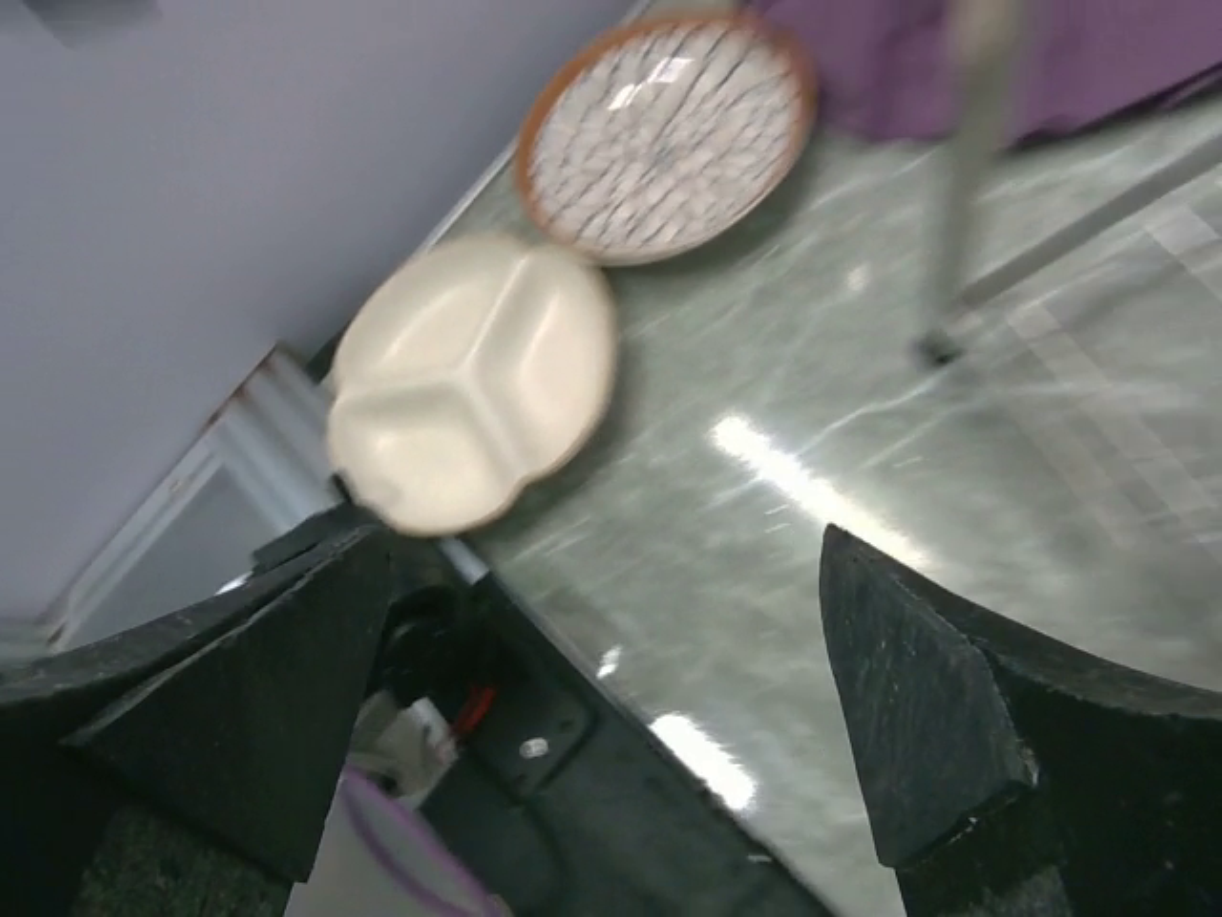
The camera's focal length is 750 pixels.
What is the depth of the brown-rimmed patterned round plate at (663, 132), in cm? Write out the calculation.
Physical size ≈ 20.7 cm
Edge pixels: (544, 230), (782, 36)
Size in pixels = sqrt((782 - 544)^2 + (230 - 36)^2) = 307 px
Depth = focal length * physical size / size in pixels = 750 * 20.7 / 307 = 50.6 cm
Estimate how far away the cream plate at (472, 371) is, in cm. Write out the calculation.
Physical size ≈ 22.4 cm
Edge pixels: (345, 479), (596, 270)
Size in pixels = sqrt((596 - 345)^2 + (479 - 270)^2) = 327 px
Depth = focal length * physical size / size in pixels = 750 * 22.4 / 327 = 51.4 cm
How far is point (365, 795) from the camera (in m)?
0.456
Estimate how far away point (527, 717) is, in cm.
43.5
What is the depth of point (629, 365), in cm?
50.2
